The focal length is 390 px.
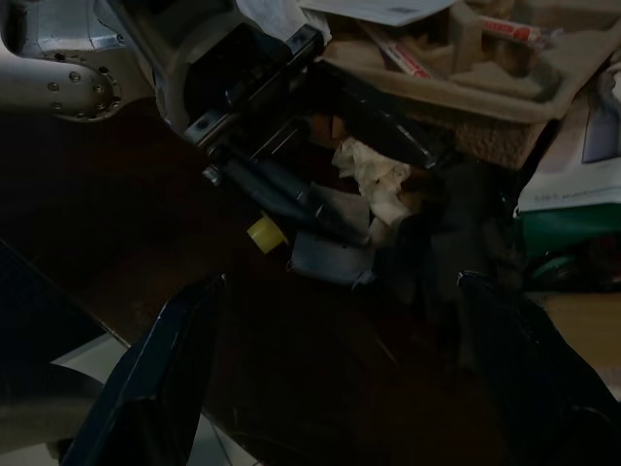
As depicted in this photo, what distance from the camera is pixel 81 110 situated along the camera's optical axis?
0.228 meters

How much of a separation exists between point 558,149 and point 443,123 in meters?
0.059

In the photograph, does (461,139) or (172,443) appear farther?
(461,139)

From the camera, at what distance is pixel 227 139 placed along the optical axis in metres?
0.162

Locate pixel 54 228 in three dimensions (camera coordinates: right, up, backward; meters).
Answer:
(-0.182, 0.000, -0.277)

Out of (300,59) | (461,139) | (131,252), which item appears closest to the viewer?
(300,59)

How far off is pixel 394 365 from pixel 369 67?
16.0 centimetres

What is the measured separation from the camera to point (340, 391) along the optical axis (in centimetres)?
21.3

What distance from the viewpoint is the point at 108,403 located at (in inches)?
2.49

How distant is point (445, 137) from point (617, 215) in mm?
88

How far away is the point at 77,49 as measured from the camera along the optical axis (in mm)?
203

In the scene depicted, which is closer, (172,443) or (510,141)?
(172,443)

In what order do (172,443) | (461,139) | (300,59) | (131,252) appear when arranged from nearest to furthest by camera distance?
1. (172,443)
2. (300,59)
3. (461,139)
4. (131,252)

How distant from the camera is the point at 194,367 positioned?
0.264 feet

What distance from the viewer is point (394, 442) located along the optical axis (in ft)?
0.647

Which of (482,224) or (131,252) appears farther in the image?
(131,252)

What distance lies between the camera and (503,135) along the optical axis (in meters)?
0.192

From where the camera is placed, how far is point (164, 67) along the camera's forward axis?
159 millimetres

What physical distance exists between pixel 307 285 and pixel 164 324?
0.557 feet

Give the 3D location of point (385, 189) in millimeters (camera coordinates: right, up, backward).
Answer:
(49, 25, -257)

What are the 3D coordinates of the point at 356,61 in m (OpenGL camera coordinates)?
(0.024, 0.087, -0.203)

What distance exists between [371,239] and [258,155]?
0.327 ft

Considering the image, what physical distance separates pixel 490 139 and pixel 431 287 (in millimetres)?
83
